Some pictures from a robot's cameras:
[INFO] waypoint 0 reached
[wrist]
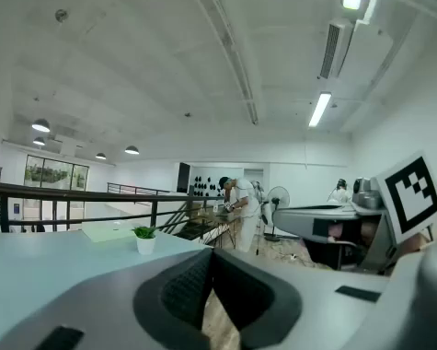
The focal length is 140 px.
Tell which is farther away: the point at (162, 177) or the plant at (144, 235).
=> The point at (162, 177).
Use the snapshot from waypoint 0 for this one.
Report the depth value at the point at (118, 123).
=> 4.47 m.
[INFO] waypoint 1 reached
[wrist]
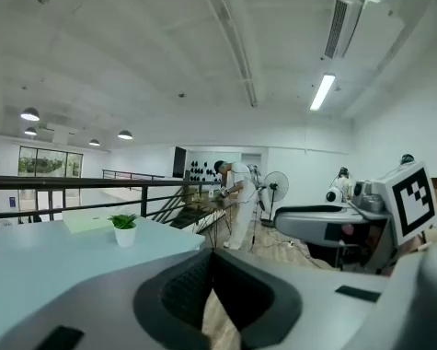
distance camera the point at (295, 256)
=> 1.89 m.
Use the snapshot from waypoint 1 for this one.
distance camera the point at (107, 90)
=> 3.09 m.
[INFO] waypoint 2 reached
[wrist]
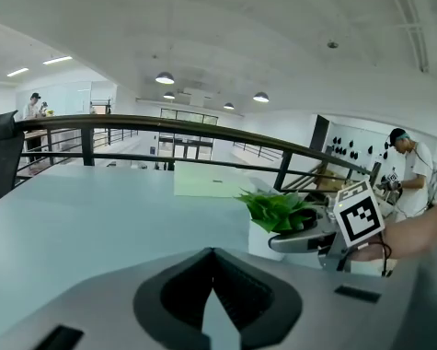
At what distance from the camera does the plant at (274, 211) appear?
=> 0.24 m.
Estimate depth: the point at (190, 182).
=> 0.47 m.
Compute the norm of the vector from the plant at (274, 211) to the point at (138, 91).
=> 7.30 m.
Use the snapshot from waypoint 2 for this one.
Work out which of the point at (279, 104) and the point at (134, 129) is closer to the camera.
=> The point at (134, 129).
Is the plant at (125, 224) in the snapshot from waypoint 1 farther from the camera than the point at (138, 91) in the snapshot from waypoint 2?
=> No.
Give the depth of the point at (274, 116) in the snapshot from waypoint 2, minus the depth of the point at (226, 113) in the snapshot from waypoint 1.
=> 1.30 m.
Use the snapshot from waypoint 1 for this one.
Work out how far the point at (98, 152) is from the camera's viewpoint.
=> 5.67 m.
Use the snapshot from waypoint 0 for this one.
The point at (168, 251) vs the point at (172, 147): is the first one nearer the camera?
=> Yes.
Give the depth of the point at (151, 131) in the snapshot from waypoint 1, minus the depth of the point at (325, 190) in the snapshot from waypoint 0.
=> 1.80 m.
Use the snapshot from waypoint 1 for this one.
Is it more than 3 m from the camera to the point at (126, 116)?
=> Yes.
